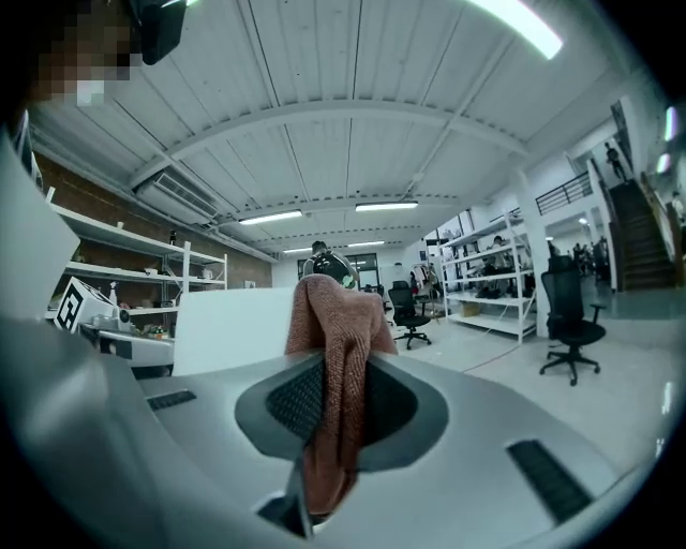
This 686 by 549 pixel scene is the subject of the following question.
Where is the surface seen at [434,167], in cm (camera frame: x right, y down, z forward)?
(152.1, -170.8, 223.8)

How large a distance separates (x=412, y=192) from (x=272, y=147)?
270.3cm

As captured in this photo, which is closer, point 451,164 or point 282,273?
point 451,164

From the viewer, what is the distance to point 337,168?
7.456 ft

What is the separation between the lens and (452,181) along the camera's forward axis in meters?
2.584

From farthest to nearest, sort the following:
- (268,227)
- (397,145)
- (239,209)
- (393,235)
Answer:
(393,235)
(268,227)
(239,209)
(397,145)

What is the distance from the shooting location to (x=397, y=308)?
285.5 cm

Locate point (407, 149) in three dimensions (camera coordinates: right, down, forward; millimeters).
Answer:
(901, -1689, 1880)

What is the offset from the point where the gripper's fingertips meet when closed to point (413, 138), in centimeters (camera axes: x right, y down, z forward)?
(91.7, -176.9, 157.6)

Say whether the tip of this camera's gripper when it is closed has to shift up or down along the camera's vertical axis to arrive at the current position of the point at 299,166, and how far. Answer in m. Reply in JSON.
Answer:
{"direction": "up", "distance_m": 1.582}

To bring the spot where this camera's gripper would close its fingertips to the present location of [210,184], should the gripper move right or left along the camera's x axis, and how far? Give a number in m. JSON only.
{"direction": "left", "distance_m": 2.216}

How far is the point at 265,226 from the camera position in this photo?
4.026 meters

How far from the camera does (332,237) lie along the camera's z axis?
5126mm

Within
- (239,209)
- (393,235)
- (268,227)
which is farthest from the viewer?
(393,235)

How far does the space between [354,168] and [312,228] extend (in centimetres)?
253.0

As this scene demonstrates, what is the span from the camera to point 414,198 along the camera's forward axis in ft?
10.411

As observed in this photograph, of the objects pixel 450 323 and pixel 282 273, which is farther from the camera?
pixel 282 273

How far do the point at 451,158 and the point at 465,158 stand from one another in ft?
0.842

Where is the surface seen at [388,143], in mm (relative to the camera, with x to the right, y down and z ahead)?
(593, -1674, 1779)

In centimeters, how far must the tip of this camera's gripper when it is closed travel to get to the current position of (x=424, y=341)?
313.1

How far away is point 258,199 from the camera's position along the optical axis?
2.807 m

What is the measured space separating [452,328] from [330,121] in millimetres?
4014

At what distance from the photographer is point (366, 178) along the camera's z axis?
255.8 cm

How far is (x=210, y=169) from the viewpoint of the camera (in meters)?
1.775

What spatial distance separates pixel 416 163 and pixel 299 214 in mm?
2175

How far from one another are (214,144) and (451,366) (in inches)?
159.70

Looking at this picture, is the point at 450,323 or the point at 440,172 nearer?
the point at 440,172
